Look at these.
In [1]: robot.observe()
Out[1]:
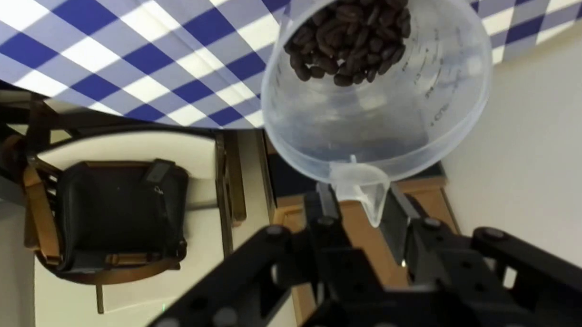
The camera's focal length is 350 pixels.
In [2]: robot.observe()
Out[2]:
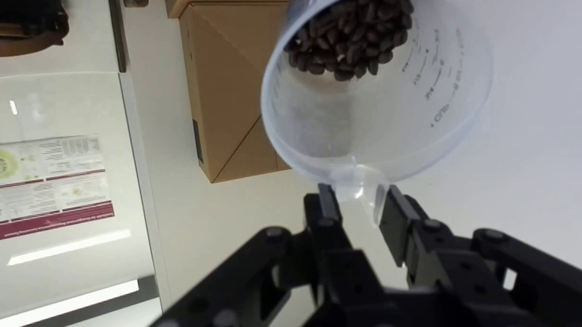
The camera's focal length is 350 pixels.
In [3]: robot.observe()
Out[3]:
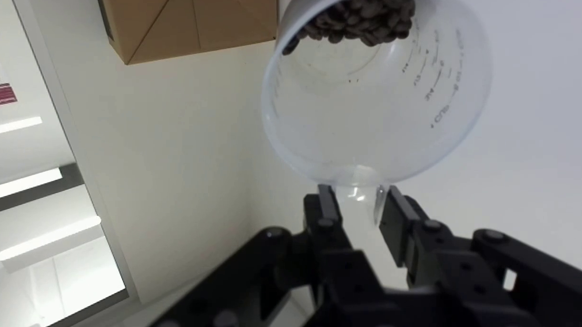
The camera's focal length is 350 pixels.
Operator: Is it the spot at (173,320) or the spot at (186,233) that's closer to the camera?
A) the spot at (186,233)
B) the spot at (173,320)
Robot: B) the spot at (173,320)
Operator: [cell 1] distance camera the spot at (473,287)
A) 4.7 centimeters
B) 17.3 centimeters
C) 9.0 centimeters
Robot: C) 9.0 centimeters
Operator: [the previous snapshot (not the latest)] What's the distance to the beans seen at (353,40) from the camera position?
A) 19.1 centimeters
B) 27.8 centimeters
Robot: A) 19.1 centimeters
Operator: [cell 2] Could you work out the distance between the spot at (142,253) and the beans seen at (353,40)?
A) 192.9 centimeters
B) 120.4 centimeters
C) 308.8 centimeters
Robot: B) 120.4 centimeters
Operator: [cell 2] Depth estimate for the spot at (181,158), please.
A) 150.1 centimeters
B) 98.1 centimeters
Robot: B) 98.1 centimeters
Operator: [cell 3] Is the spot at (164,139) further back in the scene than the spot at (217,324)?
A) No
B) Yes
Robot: B) Yes
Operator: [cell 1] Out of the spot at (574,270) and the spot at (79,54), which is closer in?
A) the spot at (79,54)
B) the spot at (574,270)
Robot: B) the spot at (574,270)
